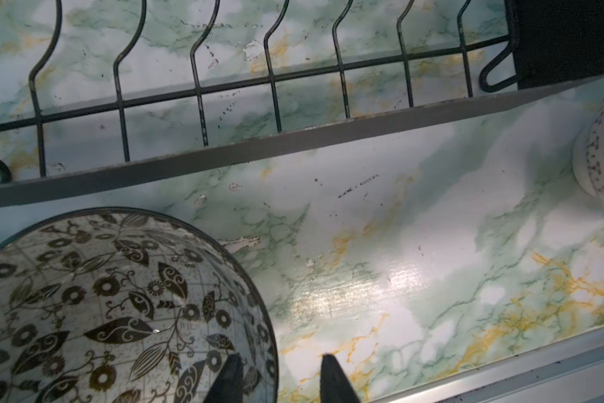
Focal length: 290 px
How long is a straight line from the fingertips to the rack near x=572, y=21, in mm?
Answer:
190 mm
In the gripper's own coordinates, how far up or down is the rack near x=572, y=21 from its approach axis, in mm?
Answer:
up 99 mm
